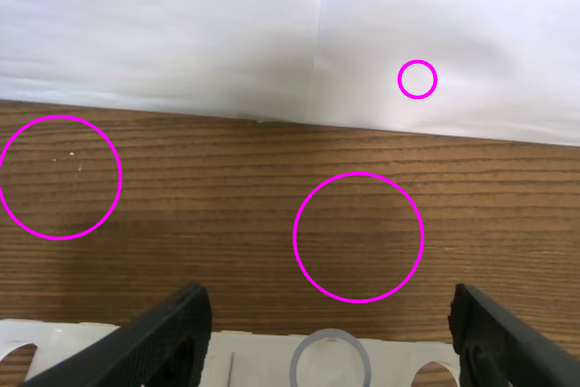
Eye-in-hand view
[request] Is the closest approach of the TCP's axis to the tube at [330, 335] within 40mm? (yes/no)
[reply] No
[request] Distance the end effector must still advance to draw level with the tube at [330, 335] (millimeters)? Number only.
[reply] 61
